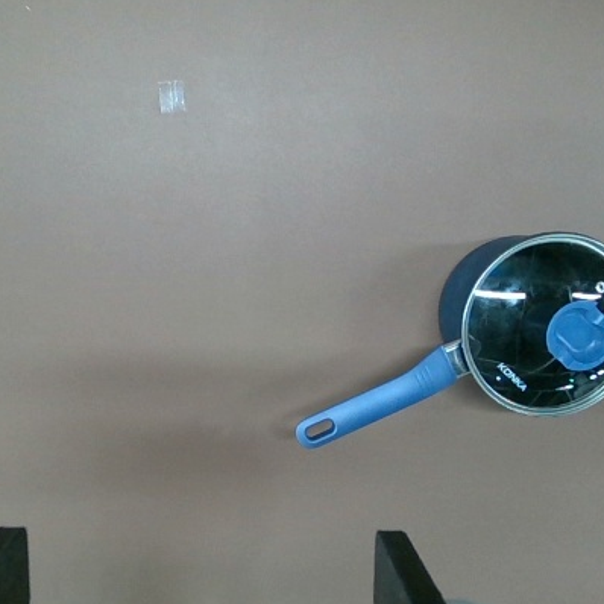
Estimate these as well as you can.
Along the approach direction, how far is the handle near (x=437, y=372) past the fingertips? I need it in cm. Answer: 38.1 cm
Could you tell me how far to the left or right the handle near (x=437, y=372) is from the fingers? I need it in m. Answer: right: 0.192 m
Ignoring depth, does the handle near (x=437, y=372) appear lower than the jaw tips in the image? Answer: no
